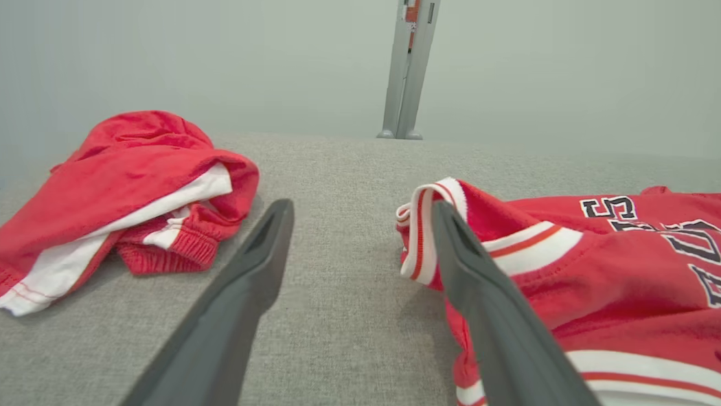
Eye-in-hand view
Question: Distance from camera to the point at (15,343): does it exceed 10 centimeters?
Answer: Yes

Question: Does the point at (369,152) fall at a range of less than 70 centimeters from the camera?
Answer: Yes

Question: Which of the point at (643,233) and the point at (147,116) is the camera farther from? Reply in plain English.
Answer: The point at (147,116), by depth.

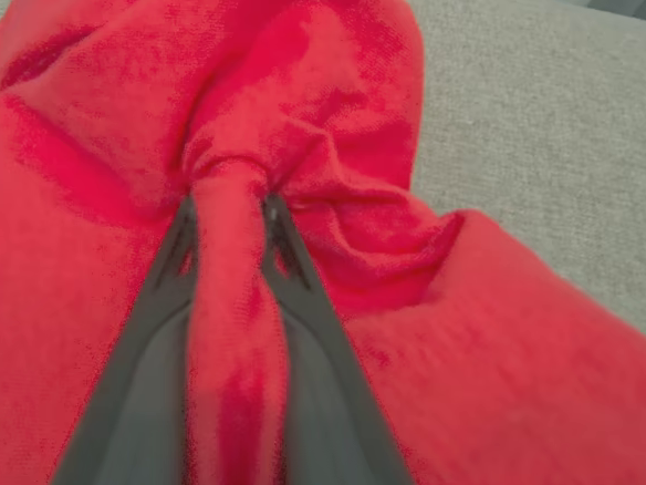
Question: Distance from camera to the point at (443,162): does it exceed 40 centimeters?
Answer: No

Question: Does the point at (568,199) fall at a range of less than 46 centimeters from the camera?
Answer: Yes

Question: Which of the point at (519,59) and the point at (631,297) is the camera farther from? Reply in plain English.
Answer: The point at (519,59), by depth.

